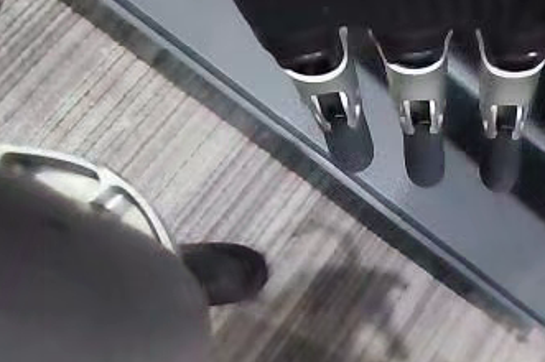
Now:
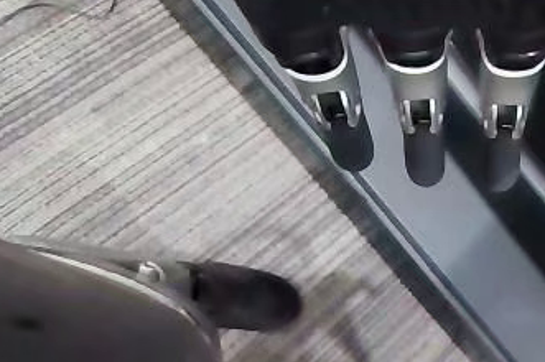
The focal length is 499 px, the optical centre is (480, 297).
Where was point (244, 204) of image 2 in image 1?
[185, 182]
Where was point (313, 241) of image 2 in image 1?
[266, 205]
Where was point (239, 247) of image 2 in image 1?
[192, 226]
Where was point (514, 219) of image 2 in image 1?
[458, 132]
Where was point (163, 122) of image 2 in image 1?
[80, 114]
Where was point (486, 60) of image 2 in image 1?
on the gripper
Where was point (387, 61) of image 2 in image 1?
on the gripper
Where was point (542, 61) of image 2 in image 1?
on the gripper
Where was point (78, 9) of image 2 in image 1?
out of view
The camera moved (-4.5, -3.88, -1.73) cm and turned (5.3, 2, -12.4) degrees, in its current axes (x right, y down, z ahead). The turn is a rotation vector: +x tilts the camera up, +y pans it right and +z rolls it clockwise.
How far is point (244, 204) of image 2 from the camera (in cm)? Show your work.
Match in image 1: (185, 182)
Lens distortion: small
Corrected for the turn = (185, 182) rotated by (-5.3, -2, 12.4) degrees = (195, 166)
Disparity in x = 195 - 244 = -49 px
Pixels from centre = 195 - 480 = -285 px
Depth = (focal length * move right - pixels from centre * move ahead) / disparity = (499 * (-4.5) - (-285) * (-1.73)) / (-49) = (-2245.5 - 493.05) / (-49) = -2738.55 / (-49) = 55.9 cm
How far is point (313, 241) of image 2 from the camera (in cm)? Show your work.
Match in image 1: (266, 205)
Lens distortion: small
Corrected for the turn = (266, 205) rotated by (-5.3, -2, 12.4) degrees = (269, 205)
Disparity in x = 269 - 313 = -44 px
Pixels from centre = 269 - 480 = -211 px
Depth = (focal length * move right - pixels from centre * move ahead) / disparity = (499 * (-4.5) - (-211) * (-1.73)) / (-44) = (-2245.5 - 365.03) / (-44) = -2610.53 / (-44) = 59.3 cm
